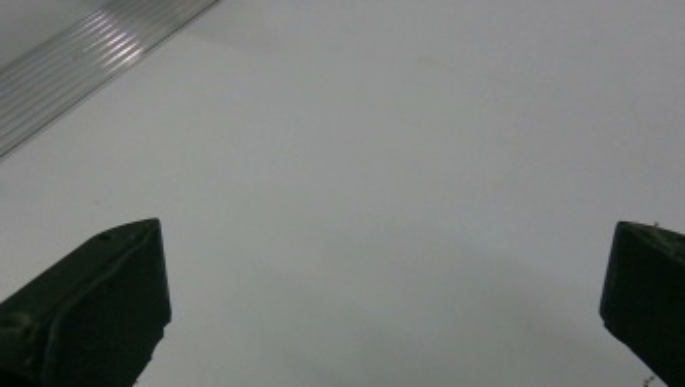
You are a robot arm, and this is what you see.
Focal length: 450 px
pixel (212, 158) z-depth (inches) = 9.1
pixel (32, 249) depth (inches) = 8.2
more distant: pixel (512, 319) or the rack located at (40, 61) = rack located at (40, 61)
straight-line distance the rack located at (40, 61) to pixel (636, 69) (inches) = 14.8
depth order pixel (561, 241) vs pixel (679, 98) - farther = pixel (679, 98)
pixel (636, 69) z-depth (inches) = 8.9
